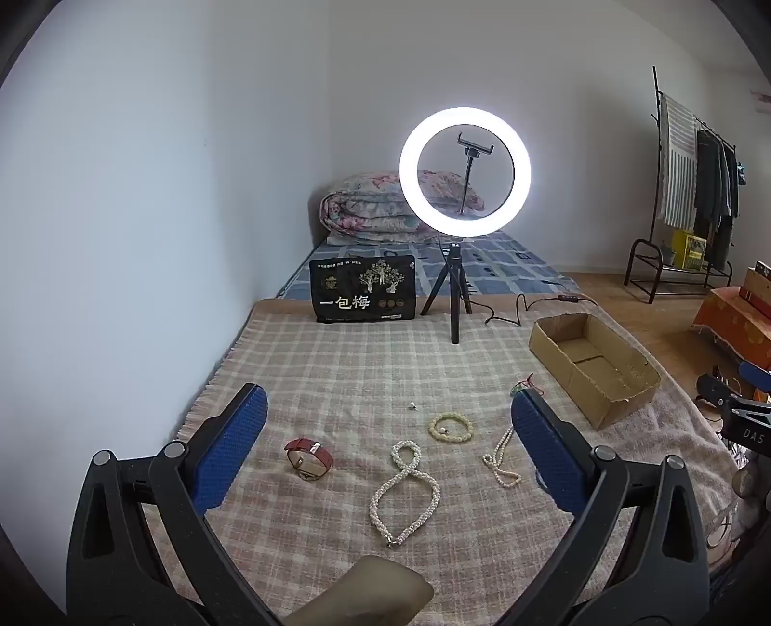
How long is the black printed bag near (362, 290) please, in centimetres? 23.5 cm
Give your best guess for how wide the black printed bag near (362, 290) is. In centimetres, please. 14.5 cm
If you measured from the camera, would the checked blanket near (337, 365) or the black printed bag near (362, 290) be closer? the checked blanket
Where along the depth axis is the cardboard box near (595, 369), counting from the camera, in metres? 0.466 m
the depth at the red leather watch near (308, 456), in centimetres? 31.4 cm
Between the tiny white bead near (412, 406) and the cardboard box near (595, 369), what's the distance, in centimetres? 37.2 cm
